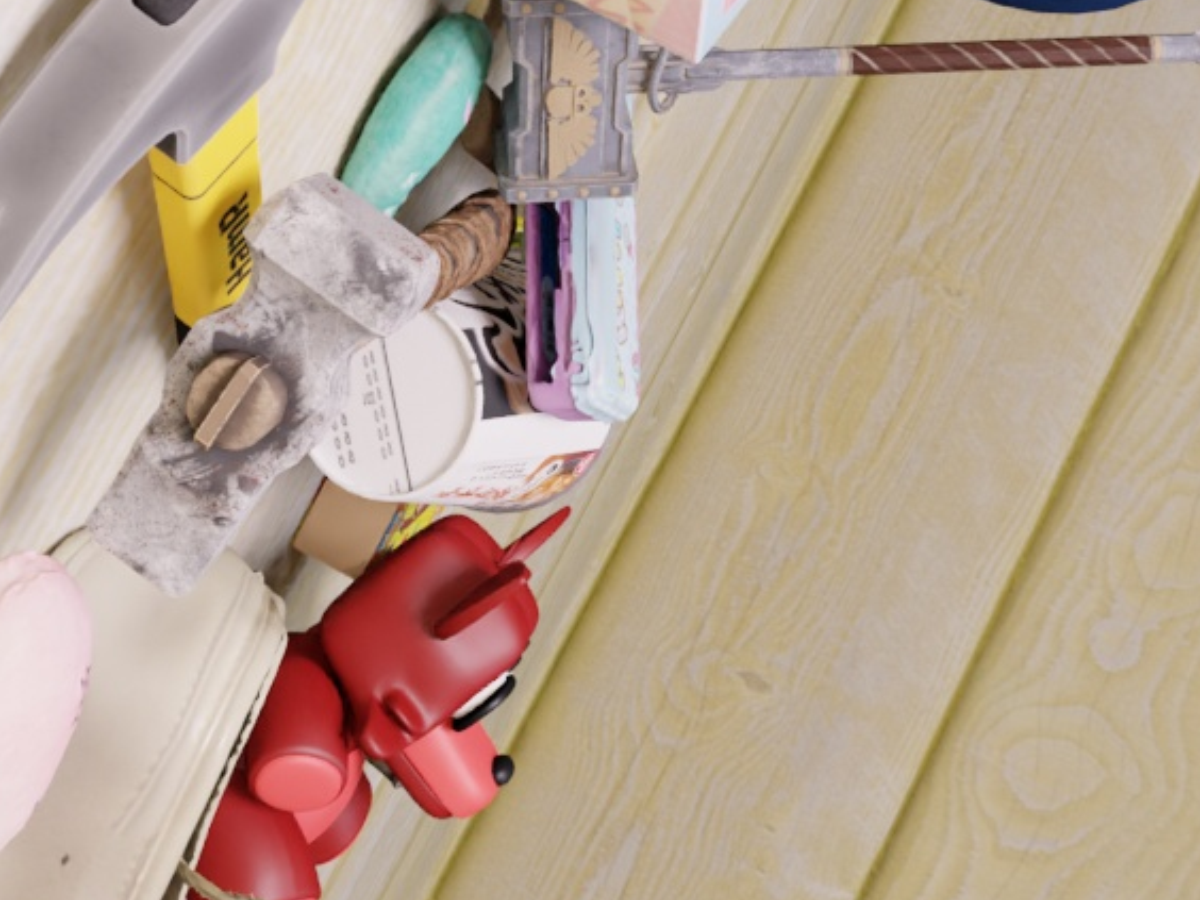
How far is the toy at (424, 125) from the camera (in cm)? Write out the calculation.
Opposite edges: (481, 20), (363, 199)
Actual span ≈ 8.4 cm
Apparent span = √((481 − 363)² + (199 − 20)²) = 214 px
Focal length ≈ 1950 px
Depth = focal length × actual span / apparent span = 1950 × 8.4 / 214 = 76.5 cm
